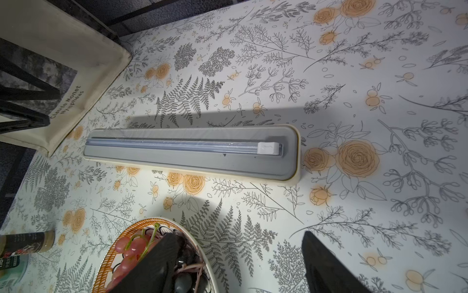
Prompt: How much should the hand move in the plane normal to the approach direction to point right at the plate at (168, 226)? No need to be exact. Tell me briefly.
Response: Move the gripper 4 inches left and 4 inches down.

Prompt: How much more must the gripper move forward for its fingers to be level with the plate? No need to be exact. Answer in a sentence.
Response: Counting only the direction the gripper points, the plate is ahead of the jaw tips by 3 inches.

